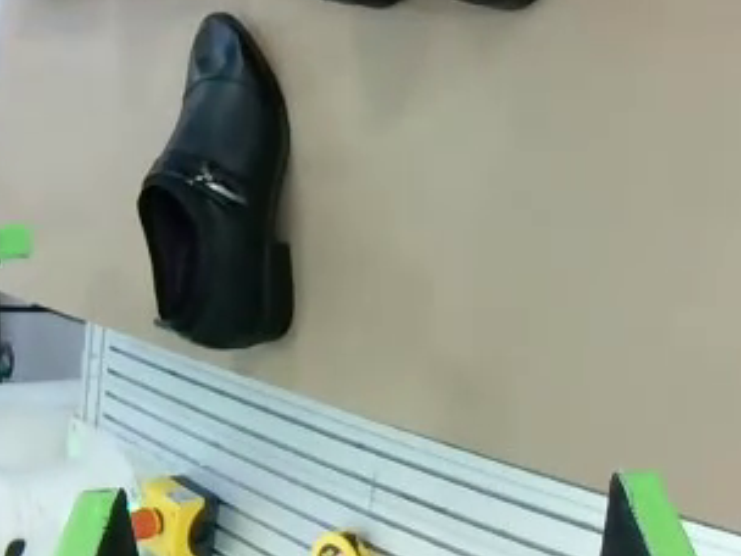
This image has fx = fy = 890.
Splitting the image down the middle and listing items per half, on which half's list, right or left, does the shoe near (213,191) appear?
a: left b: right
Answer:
a
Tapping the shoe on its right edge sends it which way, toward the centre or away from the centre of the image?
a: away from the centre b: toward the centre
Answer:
a
